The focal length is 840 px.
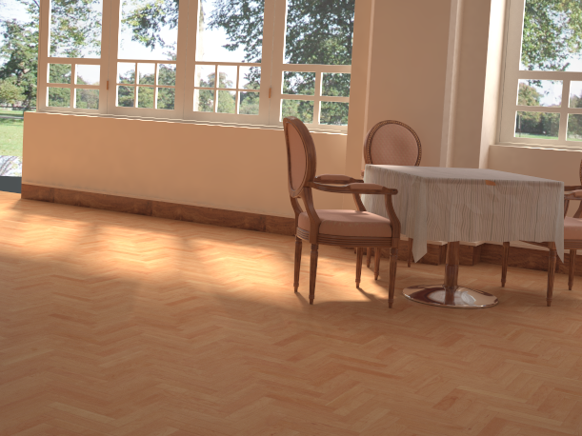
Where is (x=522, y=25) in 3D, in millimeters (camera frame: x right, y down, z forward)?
(1560, -1299, 5618)

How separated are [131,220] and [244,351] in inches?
144

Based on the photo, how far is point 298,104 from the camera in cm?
651

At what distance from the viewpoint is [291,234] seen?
21.2 feet

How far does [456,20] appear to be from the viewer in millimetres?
5359

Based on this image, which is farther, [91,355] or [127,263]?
[127,263]

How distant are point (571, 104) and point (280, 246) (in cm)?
219

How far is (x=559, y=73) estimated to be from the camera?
553cm

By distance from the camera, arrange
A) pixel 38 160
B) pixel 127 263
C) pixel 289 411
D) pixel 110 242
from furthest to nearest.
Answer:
1. pixel 38 160
2. pixel 110 242
3. pixel 127 263
4. pixel 289 411

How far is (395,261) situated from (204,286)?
104 cm

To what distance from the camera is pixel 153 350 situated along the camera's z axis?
131 inches

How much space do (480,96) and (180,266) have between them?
7.25 feet

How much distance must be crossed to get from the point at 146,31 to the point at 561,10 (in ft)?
11.4

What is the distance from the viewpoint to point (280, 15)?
6510 millimetres

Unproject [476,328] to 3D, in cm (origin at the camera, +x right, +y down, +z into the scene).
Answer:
(86, 51, 394)

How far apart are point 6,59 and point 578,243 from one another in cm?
1084

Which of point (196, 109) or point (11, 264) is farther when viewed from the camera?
point (196, 109)

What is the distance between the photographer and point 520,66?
5.65 meters

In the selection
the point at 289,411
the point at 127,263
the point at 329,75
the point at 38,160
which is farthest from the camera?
the point at 38,160

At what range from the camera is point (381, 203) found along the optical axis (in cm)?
452

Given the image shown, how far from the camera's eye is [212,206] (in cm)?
677

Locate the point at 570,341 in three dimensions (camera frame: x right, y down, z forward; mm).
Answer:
(1250, 551, 3805)

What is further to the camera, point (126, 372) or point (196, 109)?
point (196, 109)
